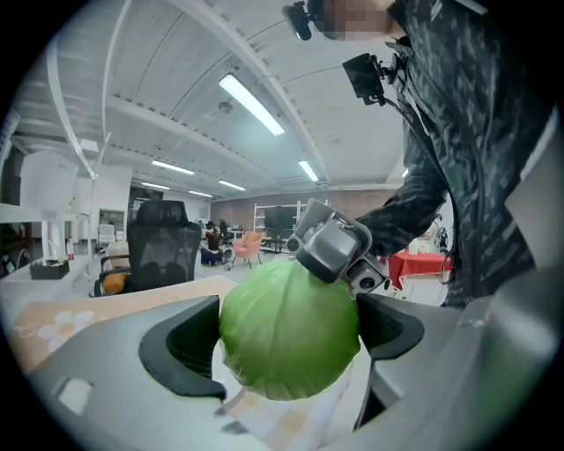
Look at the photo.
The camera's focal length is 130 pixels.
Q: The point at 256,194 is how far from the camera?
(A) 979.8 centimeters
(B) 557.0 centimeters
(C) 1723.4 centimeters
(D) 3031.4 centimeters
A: (B)
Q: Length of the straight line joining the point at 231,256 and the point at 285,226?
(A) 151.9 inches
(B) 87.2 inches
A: (B)
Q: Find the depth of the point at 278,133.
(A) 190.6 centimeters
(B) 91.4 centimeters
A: (A)
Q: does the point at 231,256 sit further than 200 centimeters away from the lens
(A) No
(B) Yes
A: (B)
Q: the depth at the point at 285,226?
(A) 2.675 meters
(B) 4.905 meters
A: (B)
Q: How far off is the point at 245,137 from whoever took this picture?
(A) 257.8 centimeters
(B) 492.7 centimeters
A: (A)
